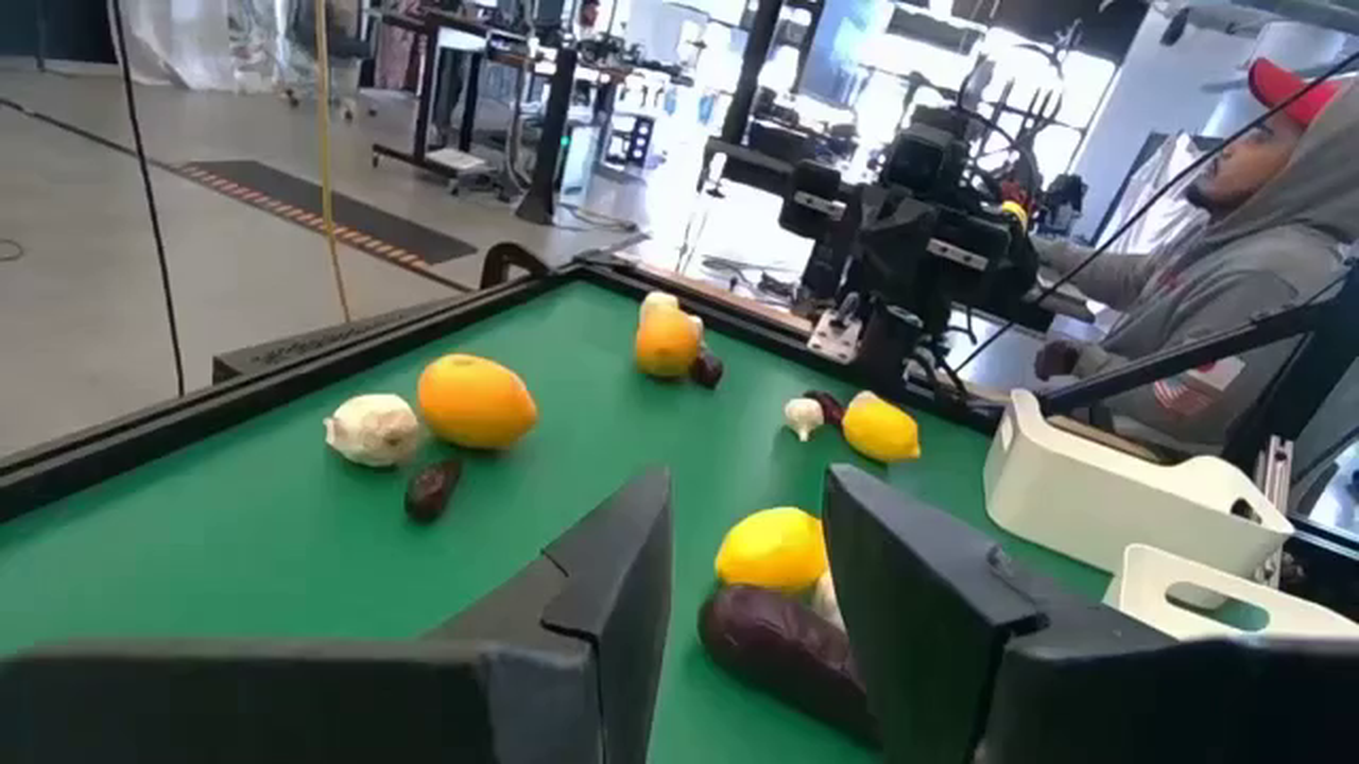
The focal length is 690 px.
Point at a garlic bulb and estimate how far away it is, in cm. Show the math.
Position in the image: (370, 425)
Edge pixels: (325, 430), (417, 430)
Apparent size = 417 - 325 = 92 px
Real size ≈ 4.9 cm
Depth = focal length × real size / apparent size = 690 × 4.9 / 92 = 36.8 cm
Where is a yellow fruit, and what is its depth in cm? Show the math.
Position in the image: (478, 410)
Edge pixels: (419, 402), (534, 402)
Apparent size = 534 - 419 = 115 px
Real size ≈ 6.9 cm
Depth = focal length × real size / apparent size = 690 × 6.9 / 115 = 41.4 cm
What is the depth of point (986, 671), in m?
0.061
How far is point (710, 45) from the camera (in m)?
4.385
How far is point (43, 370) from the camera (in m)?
1.720
